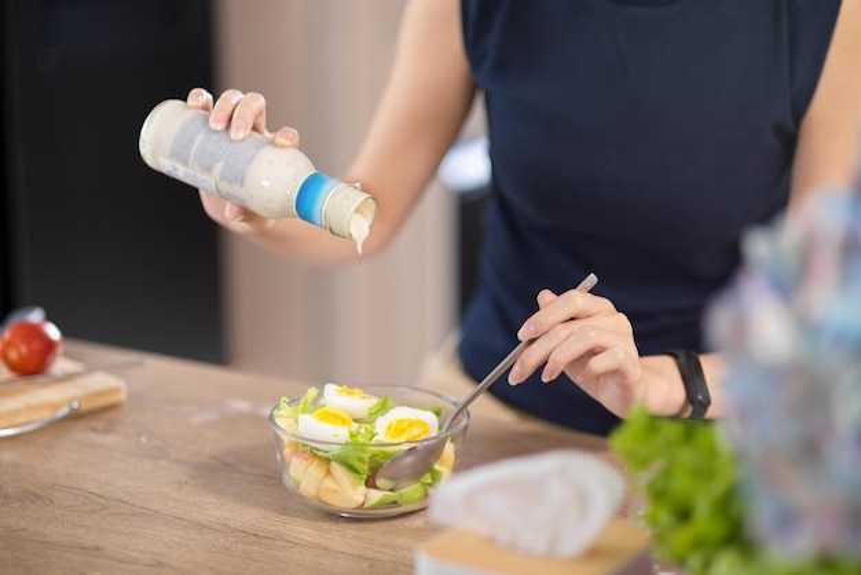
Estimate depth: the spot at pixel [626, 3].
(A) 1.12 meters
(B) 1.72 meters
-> B
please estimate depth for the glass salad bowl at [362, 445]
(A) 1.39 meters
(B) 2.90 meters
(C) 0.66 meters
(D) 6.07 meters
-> A
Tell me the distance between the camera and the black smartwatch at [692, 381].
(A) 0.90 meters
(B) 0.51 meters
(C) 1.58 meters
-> C
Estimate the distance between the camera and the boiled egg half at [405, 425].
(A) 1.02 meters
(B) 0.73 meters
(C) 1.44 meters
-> C
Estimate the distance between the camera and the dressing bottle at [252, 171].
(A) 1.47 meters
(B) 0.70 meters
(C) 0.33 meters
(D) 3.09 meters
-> A
